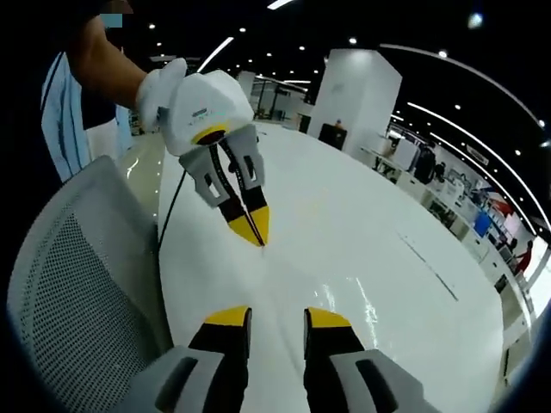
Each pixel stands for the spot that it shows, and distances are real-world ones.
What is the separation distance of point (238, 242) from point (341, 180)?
553mm

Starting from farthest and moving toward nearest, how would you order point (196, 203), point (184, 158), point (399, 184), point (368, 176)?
point (399, 184) > point (368, 176) > point (196, 203) > point (184, 158)

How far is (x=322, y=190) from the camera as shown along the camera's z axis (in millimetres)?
558

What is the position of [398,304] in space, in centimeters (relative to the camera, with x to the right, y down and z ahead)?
(22.5, 15.4, 25.3)

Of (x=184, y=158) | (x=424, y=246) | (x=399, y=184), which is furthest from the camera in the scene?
(x=399, y=184)

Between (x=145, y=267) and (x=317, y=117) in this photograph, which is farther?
(x=317, y=117)

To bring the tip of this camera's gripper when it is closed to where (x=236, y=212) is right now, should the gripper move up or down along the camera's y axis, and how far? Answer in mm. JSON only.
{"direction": "up", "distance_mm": 64}

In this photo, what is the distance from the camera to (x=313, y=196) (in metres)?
0.504

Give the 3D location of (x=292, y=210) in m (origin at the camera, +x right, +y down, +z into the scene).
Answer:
(0.038, -0.024, 0.419)

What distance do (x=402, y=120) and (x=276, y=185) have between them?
5936 millimetres

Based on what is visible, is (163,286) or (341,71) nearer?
(163,286)

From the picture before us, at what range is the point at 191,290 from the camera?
0.207m

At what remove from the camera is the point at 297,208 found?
0.430m

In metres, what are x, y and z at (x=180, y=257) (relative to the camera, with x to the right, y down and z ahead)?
(-0.143, 0.055, 0.242)

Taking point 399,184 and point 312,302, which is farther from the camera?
point 399,184

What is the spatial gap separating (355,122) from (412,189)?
1246 millimetres

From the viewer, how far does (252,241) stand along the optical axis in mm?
221

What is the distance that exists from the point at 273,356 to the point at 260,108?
666.3 centimetres

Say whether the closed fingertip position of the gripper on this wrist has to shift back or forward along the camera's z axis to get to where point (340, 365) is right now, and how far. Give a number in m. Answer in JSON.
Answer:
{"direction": "back", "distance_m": 0.079}

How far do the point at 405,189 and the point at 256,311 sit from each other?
8.038 ft

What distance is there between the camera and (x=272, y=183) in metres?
0.508

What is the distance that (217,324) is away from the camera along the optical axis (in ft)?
0.262

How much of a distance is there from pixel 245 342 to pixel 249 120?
15.4 cm

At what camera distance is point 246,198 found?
0.652ft

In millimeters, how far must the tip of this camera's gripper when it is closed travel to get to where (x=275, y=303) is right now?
112

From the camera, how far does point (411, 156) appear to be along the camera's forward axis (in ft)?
5.911

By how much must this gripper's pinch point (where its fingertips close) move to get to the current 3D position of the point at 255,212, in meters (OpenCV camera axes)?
(-0.035, -0.065, 0.078)
